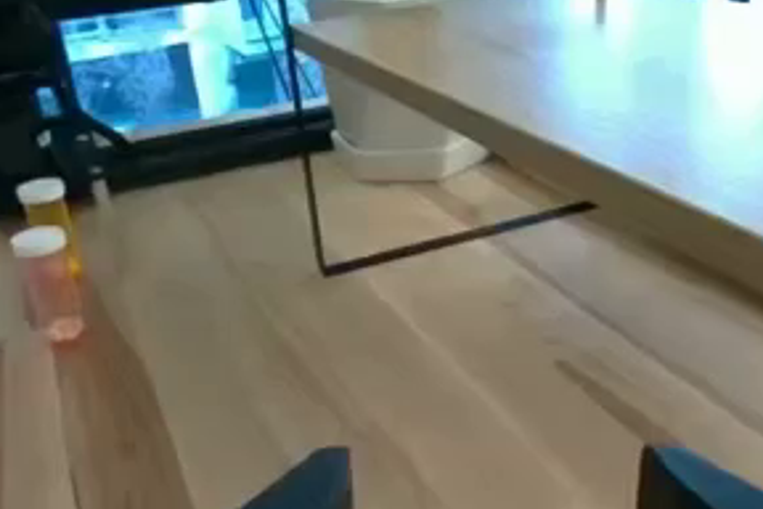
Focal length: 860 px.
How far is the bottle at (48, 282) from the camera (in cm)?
46.8
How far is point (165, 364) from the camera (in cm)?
44.5
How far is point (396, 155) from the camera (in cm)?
65.6
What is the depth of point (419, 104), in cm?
32.4
